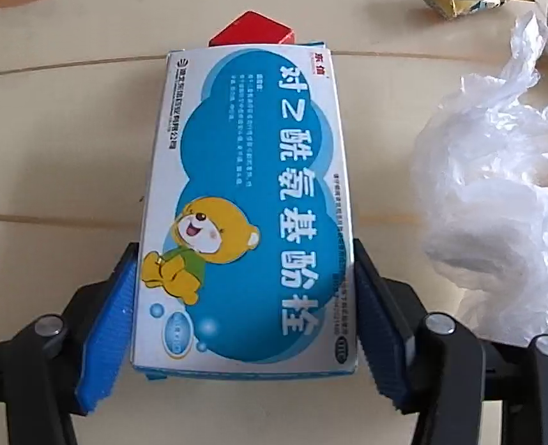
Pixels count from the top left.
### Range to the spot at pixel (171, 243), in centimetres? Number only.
10.7

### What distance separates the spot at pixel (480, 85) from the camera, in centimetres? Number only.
12.7

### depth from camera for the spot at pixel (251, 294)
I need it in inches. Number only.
4.1

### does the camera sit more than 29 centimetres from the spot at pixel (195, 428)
No

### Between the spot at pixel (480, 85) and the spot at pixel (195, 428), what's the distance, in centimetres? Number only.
16.3

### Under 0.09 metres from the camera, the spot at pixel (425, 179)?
No

